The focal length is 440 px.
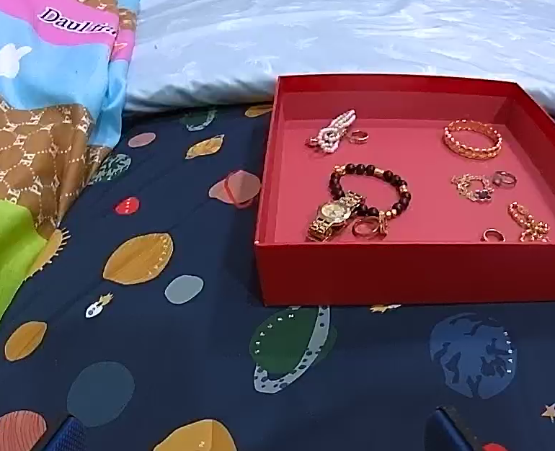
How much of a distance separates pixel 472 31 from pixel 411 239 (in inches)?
17.99

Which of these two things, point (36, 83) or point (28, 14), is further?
point (28, 14)

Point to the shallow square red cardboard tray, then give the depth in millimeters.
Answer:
(442, 269), 226 millimeters

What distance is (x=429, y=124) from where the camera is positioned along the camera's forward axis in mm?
412

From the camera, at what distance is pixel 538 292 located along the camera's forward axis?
0.233 meters

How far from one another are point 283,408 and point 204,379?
4.6 cm

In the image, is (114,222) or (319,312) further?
(114,222)

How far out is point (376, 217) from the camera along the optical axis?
0.303m

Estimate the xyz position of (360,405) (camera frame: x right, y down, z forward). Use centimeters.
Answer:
(4.2, 8.7, 20.3)

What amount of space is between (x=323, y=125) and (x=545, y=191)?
0.212 m

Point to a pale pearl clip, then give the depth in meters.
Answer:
(332, 130), 0.385 meters

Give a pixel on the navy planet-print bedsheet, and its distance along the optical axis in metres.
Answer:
[323, 395], 0.208 metres

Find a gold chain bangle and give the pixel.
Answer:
(471,137)

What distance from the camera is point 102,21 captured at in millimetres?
538

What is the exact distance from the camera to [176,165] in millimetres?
388

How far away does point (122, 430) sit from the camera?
199mm

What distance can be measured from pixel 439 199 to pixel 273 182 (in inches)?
5.01

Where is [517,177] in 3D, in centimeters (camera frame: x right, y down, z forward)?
(20.5, -4.7, 34.0)

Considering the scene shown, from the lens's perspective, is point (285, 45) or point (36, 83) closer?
point (36, 83)

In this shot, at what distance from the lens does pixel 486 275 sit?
22.6 cm

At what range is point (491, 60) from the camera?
0.469m

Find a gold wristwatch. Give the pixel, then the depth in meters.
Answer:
(332,215), 0.293 meters

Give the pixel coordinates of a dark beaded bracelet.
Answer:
(378,186)
